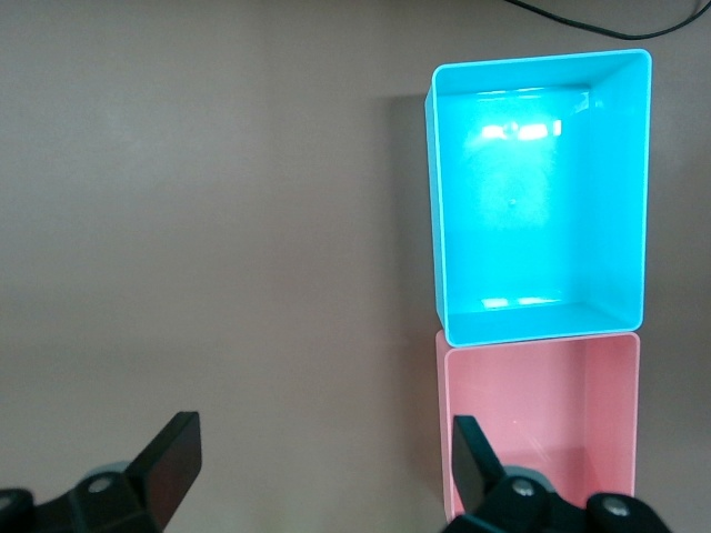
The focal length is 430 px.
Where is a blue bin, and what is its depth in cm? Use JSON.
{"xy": [539, 139], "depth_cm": 57.5}
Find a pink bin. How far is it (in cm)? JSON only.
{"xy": [551, 402], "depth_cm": 63.7}
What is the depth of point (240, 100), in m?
0.56
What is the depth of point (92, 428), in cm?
62.3
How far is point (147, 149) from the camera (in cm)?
56.2
